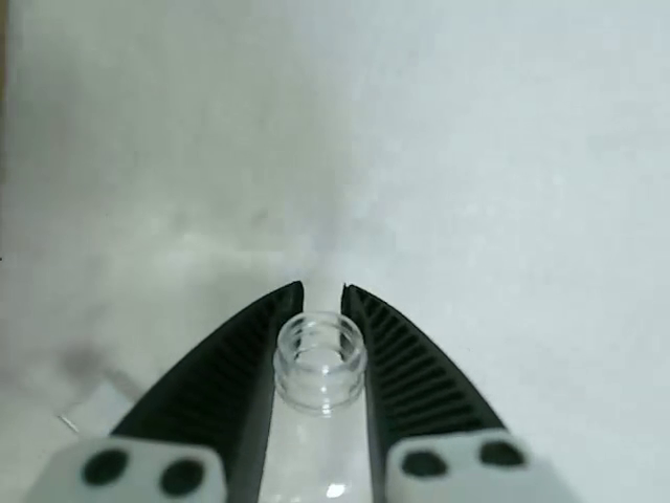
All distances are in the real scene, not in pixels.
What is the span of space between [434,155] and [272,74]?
0.047 m

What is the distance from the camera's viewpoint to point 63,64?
0.395ft

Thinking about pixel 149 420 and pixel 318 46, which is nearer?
pixel 149 420

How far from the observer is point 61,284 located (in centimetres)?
14.5

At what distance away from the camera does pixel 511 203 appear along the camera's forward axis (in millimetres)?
133

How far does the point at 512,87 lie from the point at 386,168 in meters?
0.037

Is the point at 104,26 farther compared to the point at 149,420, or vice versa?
the point at 104,26

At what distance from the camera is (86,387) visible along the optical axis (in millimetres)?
160

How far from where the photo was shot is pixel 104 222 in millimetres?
137

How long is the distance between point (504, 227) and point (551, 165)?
21mm

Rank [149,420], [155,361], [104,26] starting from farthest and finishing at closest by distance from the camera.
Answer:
1. [155,361]
2. [104,26]
3. [149,420]

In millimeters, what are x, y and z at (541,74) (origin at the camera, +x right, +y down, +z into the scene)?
(50, -44, 119)

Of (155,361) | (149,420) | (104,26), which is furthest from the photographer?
(155,361)

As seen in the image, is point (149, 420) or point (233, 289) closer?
point (149, 420)

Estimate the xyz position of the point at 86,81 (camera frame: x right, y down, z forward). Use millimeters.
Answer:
(-66, -44, 122)

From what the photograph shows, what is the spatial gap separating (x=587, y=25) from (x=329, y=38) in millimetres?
63

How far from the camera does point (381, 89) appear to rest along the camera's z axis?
4.78 inches

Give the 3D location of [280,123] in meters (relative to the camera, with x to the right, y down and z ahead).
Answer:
(-0.017, -0.034, 0.125)

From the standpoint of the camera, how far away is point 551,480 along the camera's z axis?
0.073 metres

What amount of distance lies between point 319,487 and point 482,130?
139 mm

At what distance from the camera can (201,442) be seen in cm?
8.2

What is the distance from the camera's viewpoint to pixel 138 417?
0.283 feet

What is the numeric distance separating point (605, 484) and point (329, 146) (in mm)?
160
